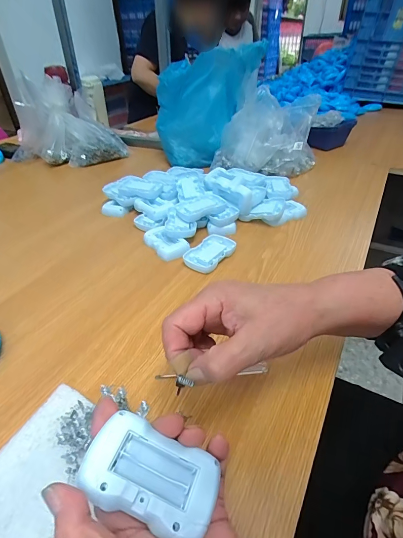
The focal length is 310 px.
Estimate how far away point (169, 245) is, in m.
0.528
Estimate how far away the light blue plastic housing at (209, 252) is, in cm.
51.8
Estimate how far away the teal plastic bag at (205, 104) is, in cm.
77.9
